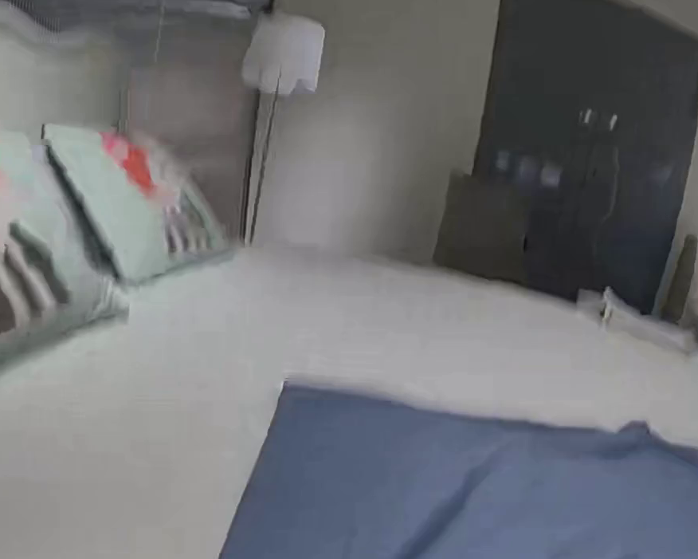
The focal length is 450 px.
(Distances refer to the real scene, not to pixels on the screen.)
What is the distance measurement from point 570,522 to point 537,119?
279.5 cm

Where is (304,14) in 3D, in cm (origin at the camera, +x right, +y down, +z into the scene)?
(-26.6, -173.5, 267.3)

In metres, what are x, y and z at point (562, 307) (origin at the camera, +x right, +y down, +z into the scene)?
(0.609, 0.055, 1.217)

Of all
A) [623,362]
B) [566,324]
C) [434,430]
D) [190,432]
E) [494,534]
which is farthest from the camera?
[566,324]

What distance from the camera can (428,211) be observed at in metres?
2.819

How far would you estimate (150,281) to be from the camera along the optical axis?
854mm

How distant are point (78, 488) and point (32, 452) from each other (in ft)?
0.249

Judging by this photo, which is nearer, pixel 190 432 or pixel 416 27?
pixel 190 432

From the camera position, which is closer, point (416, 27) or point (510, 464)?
point (510, 464)

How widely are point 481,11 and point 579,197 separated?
4.343 ft

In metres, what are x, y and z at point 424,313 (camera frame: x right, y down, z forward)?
(0.149, 0.065, 0.893)

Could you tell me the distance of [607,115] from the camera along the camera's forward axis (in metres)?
2.556

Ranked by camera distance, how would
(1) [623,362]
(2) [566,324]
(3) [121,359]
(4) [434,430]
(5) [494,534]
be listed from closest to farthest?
(5) [494,534]
(4) [434,430]
(3) [121,359]
(1) [623,362]
(2) [566,324]

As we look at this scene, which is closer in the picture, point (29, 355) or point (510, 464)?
point (510, 464)

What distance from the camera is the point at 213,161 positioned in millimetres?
2325

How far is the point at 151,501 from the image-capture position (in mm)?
296

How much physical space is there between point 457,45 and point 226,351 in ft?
8.843

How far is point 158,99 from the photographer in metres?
1.728

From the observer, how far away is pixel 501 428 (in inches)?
18.79

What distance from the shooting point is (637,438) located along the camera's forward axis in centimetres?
48.5

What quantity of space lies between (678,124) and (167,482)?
343.1cm

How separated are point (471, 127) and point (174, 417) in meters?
2.696

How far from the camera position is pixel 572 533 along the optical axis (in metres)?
0.311
